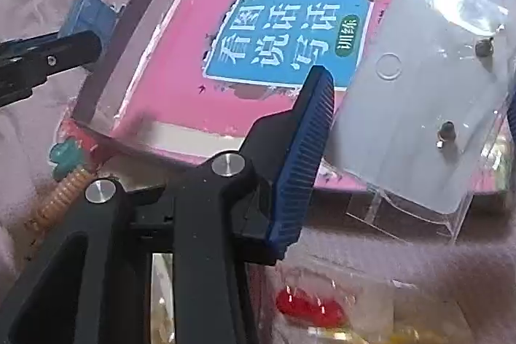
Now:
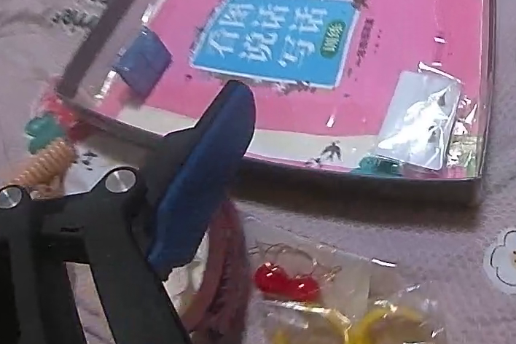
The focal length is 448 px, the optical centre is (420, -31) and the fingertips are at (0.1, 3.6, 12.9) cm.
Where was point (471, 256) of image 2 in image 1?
[502, 270]
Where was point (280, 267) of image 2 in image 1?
[301, 290]
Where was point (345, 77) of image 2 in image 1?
[360, 77]
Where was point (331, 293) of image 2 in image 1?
[356, 315]
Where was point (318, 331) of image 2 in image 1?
out of view
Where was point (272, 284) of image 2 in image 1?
[293, 308]
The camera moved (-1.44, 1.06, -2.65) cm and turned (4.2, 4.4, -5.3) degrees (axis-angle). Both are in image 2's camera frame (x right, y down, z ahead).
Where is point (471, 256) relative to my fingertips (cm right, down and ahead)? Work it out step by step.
Match in image 1: (502, 270)
Lens distortion: too large to triangulate
Depth by eye ≈ 19.3 cm
Right of the camera ≈ 2.6 cm
Down from the camera ≈ 14.7 cm
From the fingertips = (right, down, depth) - fingertips = (2.6, 14.7, 19.3) - (0.1, 3.6, 12.9) = (2.5, 11.1, 6.4) cm
Between the fingers? no
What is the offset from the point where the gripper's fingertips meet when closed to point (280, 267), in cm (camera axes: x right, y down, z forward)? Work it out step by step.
Match in image 1: (301, 290)
Lens distortion: too large to triangulate
Depth by eye ≈ 17.5 cm
Right of the camera ≈ -6.8 cm
Down from the camera ≈ 14.6 cm
From the fingertips = (right, down, depth) - fingertips = (-6.8, 14.6, 17.5) - (0.1, 3.6, 12.9) = (-6.9, 11.0, 4.6) cm
Between the fingers? no
